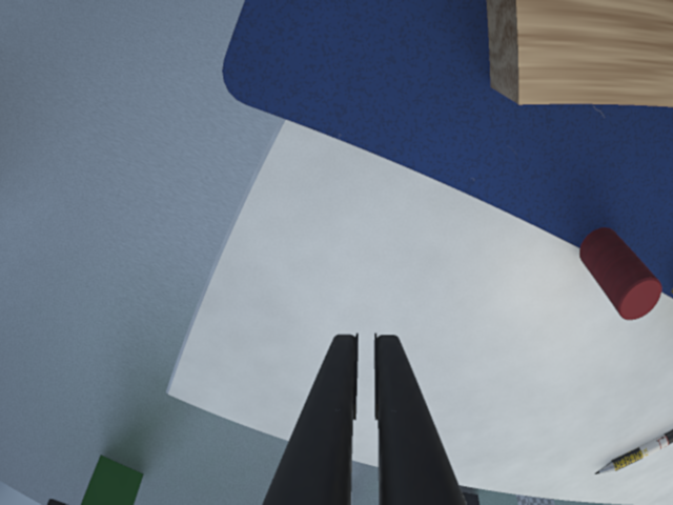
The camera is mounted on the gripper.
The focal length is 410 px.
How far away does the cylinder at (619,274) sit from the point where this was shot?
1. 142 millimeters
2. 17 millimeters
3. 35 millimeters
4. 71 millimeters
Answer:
1.
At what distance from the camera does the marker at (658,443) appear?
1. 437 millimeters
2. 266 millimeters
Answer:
2.
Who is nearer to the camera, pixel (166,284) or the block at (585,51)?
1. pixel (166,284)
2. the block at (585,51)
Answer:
2.
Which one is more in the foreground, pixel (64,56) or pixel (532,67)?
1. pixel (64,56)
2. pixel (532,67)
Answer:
2.
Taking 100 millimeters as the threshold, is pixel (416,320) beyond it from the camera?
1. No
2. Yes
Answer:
2.
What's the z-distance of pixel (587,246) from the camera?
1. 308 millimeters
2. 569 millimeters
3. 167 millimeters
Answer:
3.
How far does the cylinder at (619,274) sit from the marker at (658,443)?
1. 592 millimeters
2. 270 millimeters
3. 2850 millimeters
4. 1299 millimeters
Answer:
2.
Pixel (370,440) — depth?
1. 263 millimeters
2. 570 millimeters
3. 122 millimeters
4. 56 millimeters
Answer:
1.
